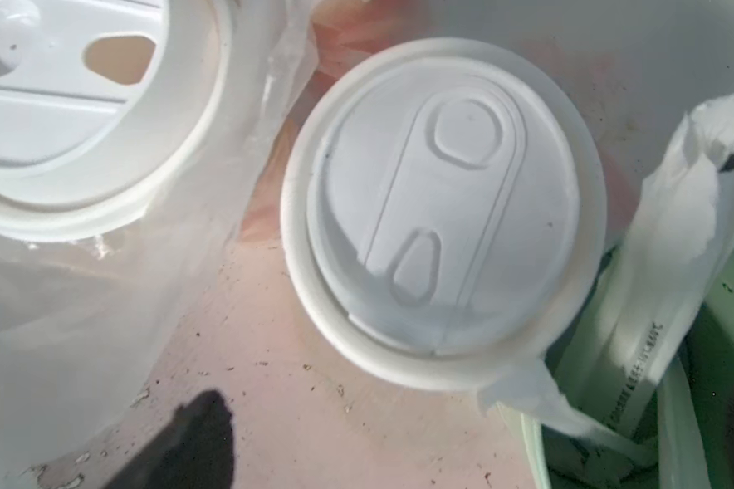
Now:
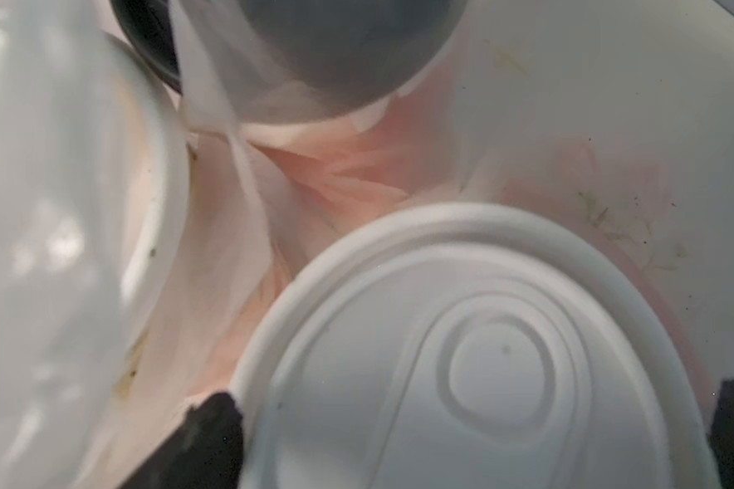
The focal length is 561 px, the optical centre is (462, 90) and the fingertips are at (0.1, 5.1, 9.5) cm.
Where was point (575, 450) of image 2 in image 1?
[515, 170]
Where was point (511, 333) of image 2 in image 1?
[473, 108]
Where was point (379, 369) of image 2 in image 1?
[388, 132]
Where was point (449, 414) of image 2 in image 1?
[434, 154]
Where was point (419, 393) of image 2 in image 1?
[415, 144]
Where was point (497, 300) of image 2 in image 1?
[464, 90]
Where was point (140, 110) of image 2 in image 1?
out of view
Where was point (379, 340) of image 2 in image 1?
[387, 116]
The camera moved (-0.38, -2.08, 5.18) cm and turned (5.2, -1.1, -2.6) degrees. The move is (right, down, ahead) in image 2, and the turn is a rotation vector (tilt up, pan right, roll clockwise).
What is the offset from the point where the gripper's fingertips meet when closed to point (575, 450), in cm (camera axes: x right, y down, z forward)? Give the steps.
In image 1: (515, 170)
Lens distortion: small
With the camera's turn undone = (515, 170) rotated by (-5.2, 1.1, 2.6) degrees = (522, 226)
Parallax in y = 226 − 450 = -224 px
Pixels from centre = 226 − 90 = 136 px
Depth = (focal length × move down − pixels from centre × move ahead) / parallax = (561 × (-2.08) − 136 × 5.18) / (-224) = (-1166.88 − 704.48) / (-224) = -1871.36 / (-224) = 8.4 cm
Right of the camera ≈ 1.7 cm
Down from the camera ≈ 5.0 cm
Offset = (right, down, depth) − fingertips = (1.7, 5.0, 8.4) − (0.1, 5.1, 9.5) = (1.6, -0.1, -1.1) cm
Is that point where the fingertips would close? yes
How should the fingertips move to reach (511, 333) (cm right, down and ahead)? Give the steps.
In image 1: (473, 108)
Lens distortion: small, but non-square pixels can throw off triangulation
Depth by eye ≈ 9.5 cm
Right of the camera ≈ 0.8 cm
Down from the camera ≈ 3.8 cm
Offset = (right, down, depth) − fingertips = (0.8, 3.8, 9.5) − (0.1, 5.1, 9.5) = (0.7, -1.3, 0.0) cm
Is that point where the fingertips would close? maybe
